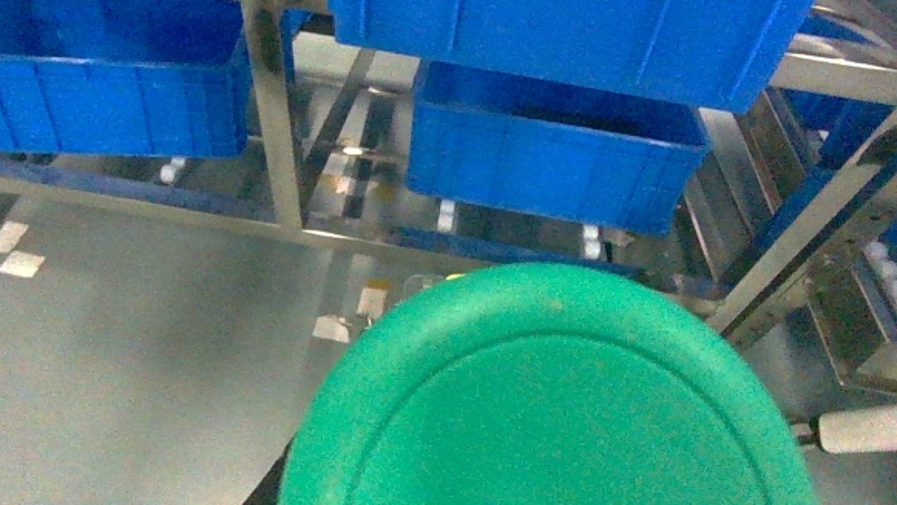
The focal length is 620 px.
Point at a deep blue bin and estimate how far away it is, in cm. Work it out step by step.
Position in the image: (504, 141)
Edges: (415, 125), (690, 174)
Span in the image = sqrt((690 - 415)**2 + (174 - 125)**2) = 279 px
Actual span ~ 40.9 cm
Depth = focal length * actual span / span in the image = 620 * 40.9 / 279 = 90.9 cm
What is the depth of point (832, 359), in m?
0.86
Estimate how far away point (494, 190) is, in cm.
96.6
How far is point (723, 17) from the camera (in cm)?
41.2
